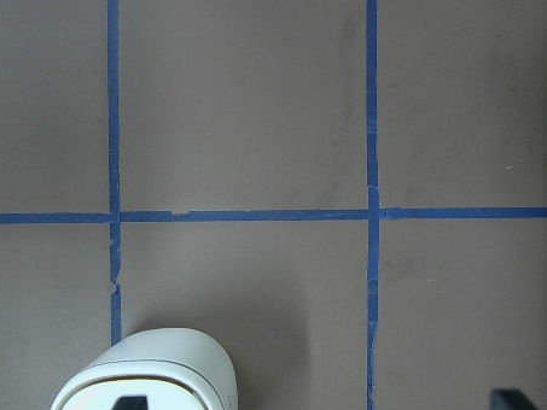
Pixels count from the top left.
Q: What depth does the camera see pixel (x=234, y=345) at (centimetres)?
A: 53.4 cm
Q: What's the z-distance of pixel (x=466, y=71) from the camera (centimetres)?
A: 51.5 cm
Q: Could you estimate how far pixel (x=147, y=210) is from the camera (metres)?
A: 0.530 m
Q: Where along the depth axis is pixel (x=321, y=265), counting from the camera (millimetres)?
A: 529 mm
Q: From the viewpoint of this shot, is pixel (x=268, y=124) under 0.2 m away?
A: no
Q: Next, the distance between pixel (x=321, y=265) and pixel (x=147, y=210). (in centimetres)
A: 17.2 cm
